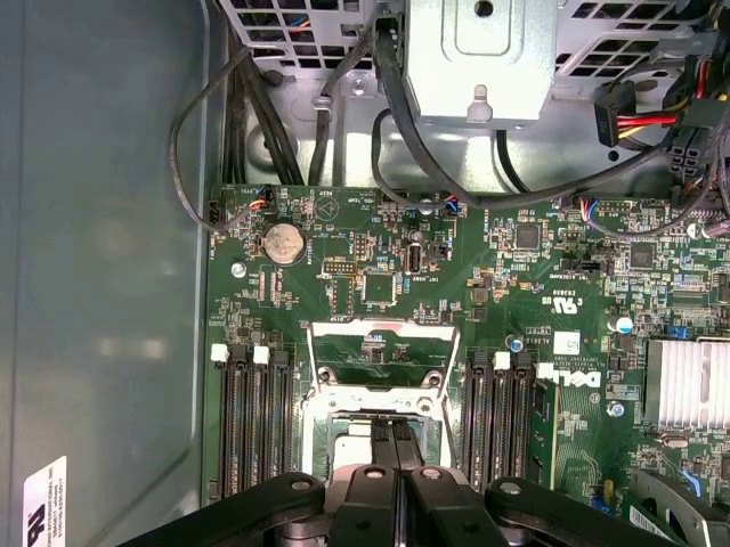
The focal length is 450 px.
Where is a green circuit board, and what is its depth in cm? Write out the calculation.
Position in the image: (526, 278)
Edge pixels: (206, 344), (646, 354)
Size in pixels = sqrt((646 - 206)**2 + (354 - 344)**2) = 440 px
True size ~ 22.8 cm
Depth = focal length * true size / size in pixels = 450 * 22.8 / 440 = 23.3 cm
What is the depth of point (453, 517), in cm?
9.1
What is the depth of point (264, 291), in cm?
23.5
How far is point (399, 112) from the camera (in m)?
0.160
